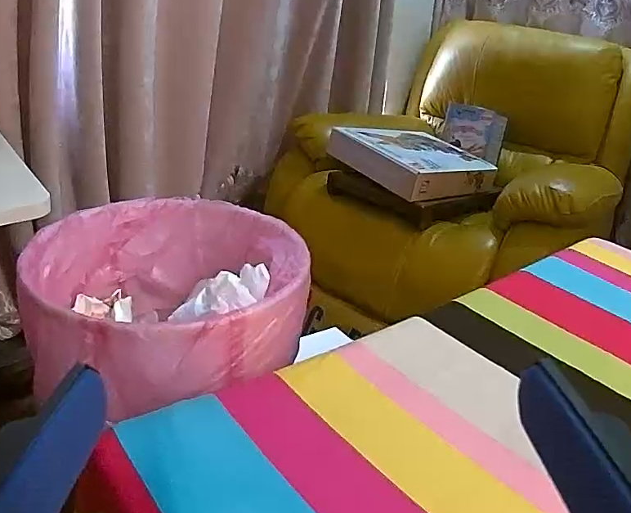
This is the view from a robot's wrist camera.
At which pixel can you see the yellow armchair, and how far away, in mm?
=> (528, 91), 1432 mm
Could you check if the pink liner @ (152, 353) is closer to the camera than 150 mm? True or false?
=> false
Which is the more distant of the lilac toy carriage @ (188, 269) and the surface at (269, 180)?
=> not found
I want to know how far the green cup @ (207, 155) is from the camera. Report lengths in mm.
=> not found
Give a pixel on a striped cloth, and its distance along the optical axis in mm.
=> (438, 508), 224 mm
